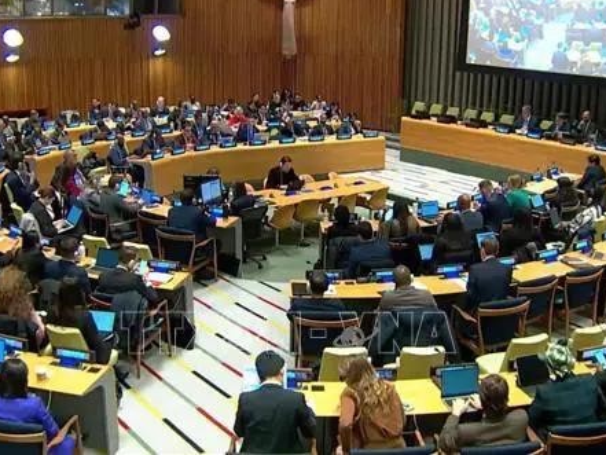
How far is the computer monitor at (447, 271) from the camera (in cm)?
985.2
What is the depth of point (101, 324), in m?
8.344
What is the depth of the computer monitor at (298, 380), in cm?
705.5
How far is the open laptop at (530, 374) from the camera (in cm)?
693.8
